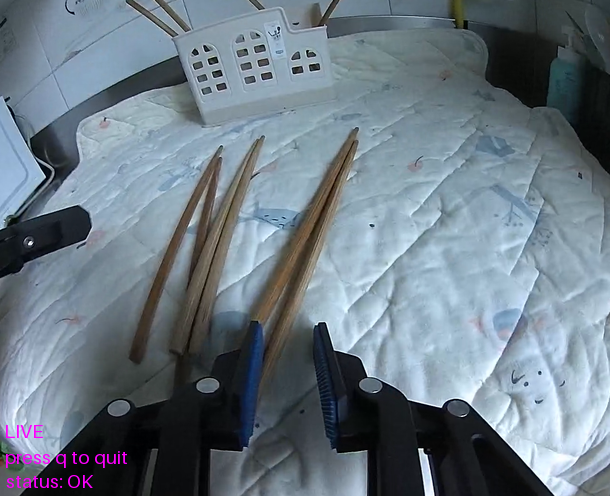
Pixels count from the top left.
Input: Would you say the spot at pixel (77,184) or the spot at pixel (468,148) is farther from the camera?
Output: the spot at pixel (77,184)
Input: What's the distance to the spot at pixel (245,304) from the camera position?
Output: 15.0 cm
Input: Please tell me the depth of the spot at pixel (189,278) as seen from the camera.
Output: 16.8 cm
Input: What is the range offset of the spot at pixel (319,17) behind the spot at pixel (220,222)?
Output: 10.7 cm
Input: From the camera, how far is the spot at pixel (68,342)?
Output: 14.6 cm
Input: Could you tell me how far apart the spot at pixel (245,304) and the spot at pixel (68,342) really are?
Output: 13.6 cm
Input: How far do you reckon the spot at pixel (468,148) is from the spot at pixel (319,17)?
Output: 25.8 cm
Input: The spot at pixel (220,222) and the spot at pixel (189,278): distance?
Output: 4.6 cm
